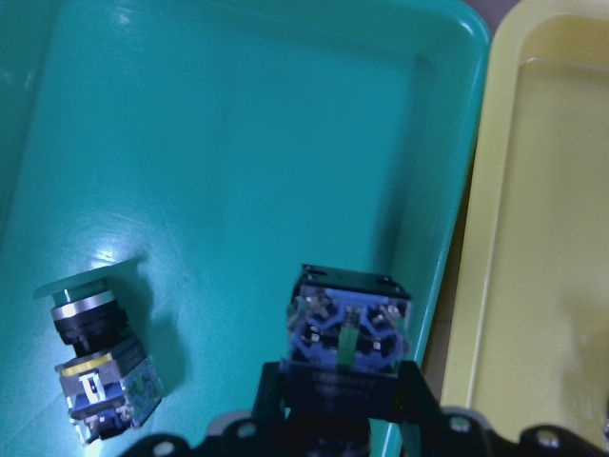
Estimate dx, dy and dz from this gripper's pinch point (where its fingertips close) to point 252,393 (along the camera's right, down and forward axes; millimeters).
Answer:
(-41, 33, 82)

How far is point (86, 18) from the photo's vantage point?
23.9cm

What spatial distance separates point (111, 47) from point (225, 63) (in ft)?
0.203

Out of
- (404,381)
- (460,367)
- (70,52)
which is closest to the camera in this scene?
(404,381)

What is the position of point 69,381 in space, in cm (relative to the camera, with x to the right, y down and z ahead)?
(-11.2, 7.2, 20.8)

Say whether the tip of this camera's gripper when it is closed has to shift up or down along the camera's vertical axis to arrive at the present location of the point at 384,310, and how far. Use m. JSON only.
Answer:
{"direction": "up", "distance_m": 0.031}

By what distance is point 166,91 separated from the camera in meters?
0.240

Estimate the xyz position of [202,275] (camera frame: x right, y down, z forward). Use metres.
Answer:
(-0.057, 0.026, 0.241)

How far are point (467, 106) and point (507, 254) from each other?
0.084m

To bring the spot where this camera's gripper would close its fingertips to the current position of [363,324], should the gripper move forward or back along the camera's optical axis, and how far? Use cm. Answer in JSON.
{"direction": "back", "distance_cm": 1.8}

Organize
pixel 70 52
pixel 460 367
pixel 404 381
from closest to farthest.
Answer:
pixel 404 381 < pixel 460 367 < pixel 70 52

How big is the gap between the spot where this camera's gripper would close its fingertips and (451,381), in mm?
82

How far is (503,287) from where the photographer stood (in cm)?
24.1

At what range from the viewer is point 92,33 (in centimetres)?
23.9

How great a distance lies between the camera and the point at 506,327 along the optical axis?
24.1 centimetres

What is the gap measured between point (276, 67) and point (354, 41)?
0.044 metres

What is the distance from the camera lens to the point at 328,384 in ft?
0.456

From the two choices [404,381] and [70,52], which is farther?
[70,52]

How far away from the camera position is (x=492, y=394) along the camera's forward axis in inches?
9.48

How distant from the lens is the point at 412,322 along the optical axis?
0.721 feet

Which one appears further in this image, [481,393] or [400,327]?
[481,393]

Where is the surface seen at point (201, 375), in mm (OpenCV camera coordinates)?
(-58, 80, 242)

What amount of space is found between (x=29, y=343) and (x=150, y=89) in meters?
0.153

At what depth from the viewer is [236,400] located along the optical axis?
0.794 ft

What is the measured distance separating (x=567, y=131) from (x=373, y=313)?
17.5 cm

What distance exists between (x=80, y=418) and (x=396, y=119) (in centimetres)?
21.8

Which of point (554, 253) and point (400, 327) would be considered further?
point (554, 253)
